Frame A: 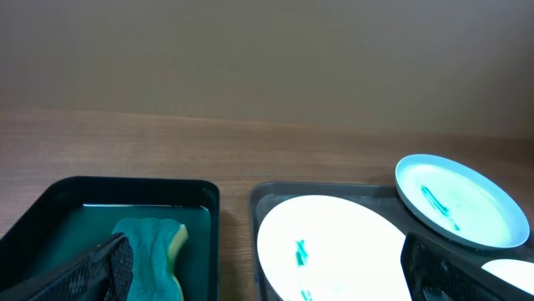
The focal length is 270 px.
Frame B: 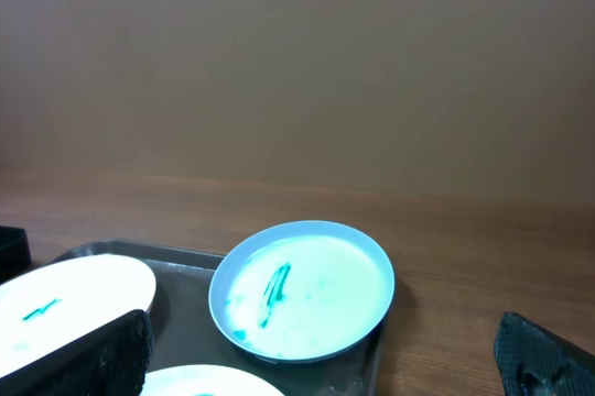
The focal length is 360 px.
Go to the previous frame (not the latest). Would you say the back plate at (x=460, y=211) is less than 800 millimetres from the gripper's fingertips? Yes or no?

Yes

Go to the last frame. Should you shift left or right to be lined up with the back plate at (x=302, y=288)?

Left

